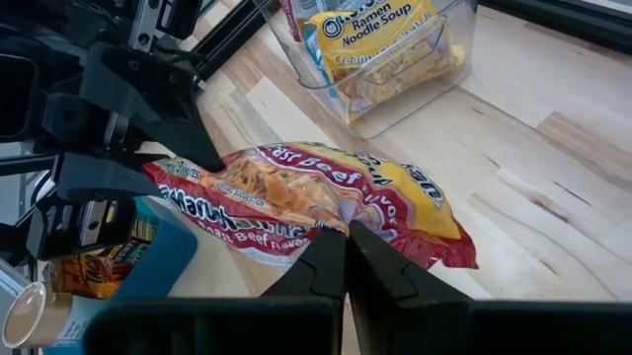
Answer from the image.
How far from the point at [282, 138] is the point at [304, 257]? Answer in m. Approx. 0.344 m.
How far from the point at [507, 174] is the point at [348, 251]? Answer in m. Approx. 0.247 m.
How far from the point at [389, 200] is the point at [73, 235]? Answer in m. Approx. 0.194 m.
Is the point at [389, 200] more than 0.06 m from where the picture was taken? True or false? True.
